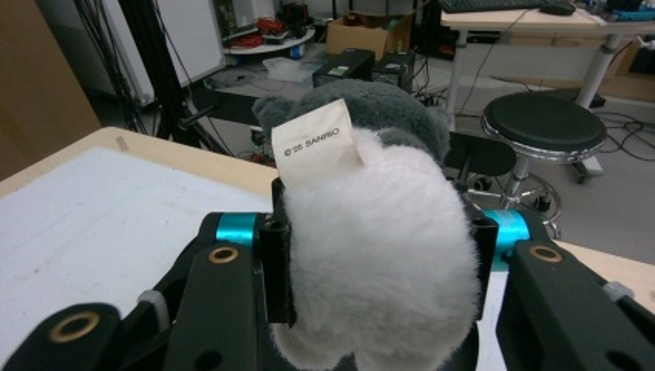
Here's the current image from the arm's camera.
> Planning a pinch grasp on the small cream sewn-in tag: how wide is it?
21 mm
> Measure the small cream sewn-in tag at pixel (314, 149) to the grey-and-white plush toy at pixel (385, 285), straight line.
36 mm
